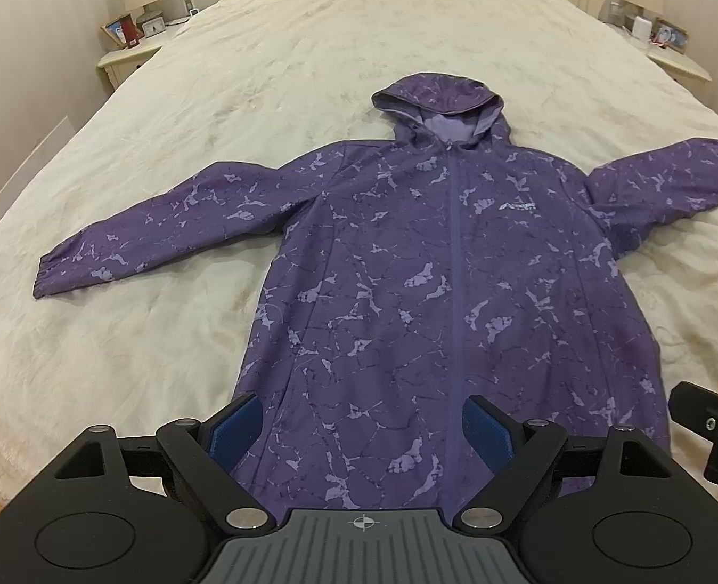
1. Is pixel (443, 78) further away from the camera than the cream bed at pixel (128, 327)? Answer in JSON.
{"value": true}
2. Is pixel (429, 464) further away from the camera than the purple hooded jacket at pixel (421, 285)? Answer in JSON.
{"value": false}
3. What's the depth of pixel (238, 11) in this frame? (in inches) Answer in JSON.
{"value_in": 43.8}
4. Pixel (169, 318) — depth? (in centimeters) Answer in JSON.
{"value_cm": 40.6}
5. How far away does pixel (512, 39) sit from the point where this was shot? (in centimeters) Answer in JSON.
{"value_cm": 85.4}
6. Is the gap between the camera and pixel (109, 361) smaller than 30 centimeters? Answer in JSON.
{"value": false}
